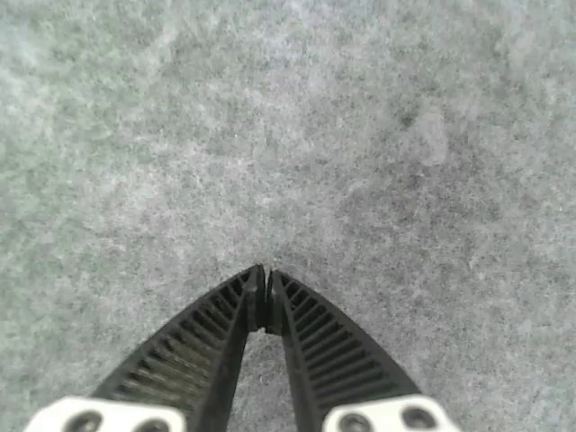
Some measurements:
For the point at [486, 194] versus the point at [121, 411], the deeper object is the point at [486, 194].
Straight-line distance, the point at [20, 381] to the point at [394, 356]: 11.8 cm.
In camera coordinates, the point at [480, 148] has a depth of 15.3 cm.
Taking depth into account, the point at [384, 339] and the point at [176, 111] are 10.4 cm apart.
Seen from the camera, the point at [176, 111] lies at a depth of 13.3 cm.
